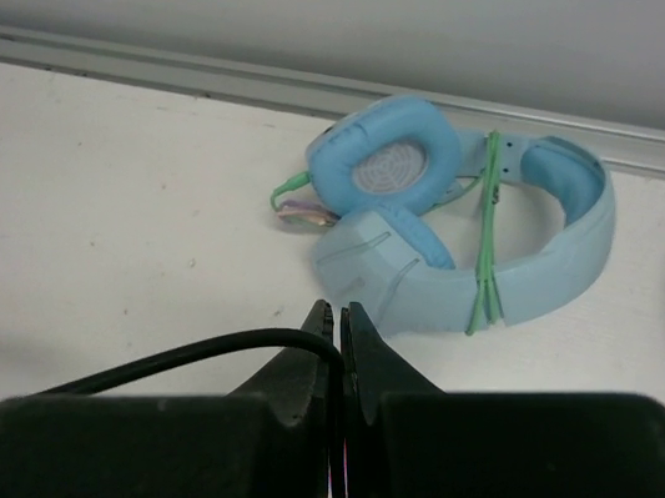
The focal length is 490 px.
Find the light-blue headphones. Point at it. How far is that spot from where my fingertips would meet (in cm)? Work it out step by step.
Where the fingertips would meet: at (336, 312), depth ~ 14.9 cm
Light-blue headphones: at (388, 164), depth ~ 37.3 cm
Ahead = object depth - fingertip depth = 37.3 - 14.9 = 22.4 cm
Right of the fingertips ~ 3.7 cm
Down from the fingertips ~ -7.7 cm
Total distance = sqrt(ahead**2 + right**2 + down**2) = sqrt(22.4**2 + 3.7**2 + (-7.7)**2) = 24.0 cm
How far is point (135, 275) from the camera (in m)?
0.426
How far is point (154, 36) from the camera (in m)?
0.533
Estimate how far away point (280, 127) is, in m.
0.459
